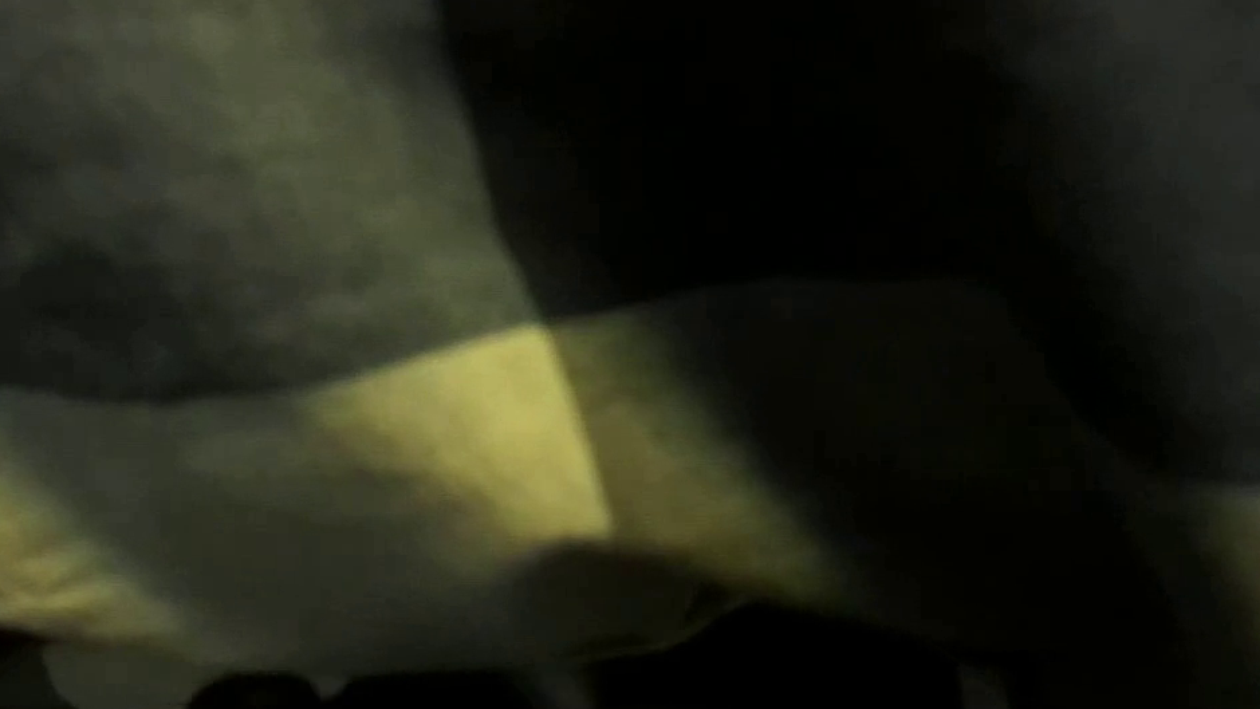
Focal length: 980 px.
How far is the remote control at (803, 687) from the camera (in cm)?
13.7
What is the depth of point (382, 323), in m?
0.063
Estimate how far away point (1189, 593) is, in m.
0.062
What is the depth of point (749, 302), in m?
0.069
